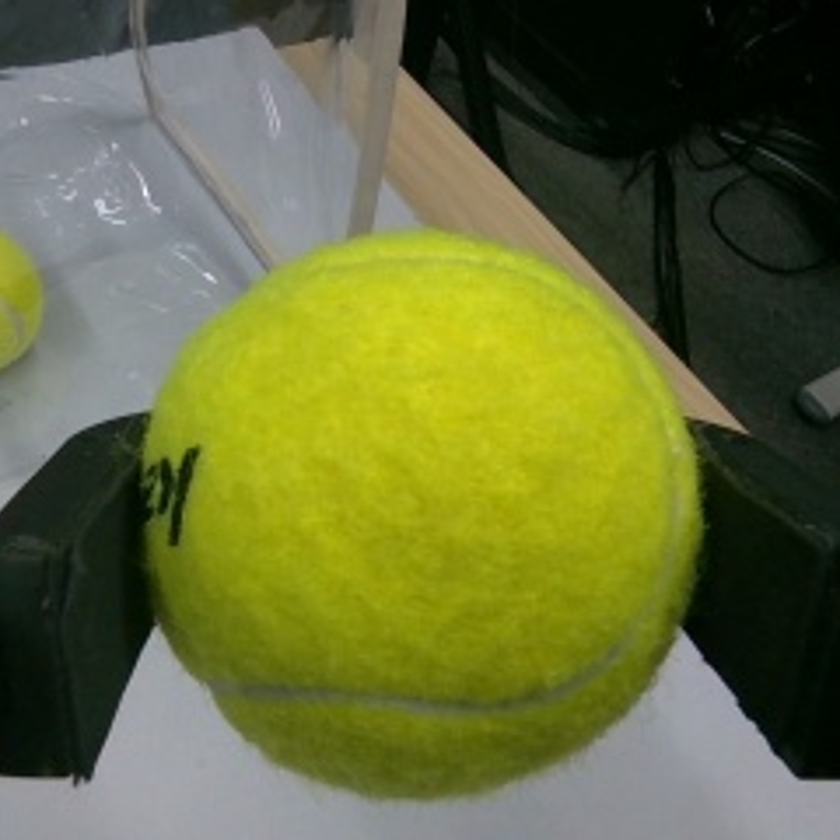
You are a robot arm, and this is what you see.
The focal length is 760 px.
Q1. gripper aperture needed for the fuzzy yellow-green tennis ball seen at 421,470?
(a) 5.9 centimetres
(b) 2.7 centimetres
A1. a

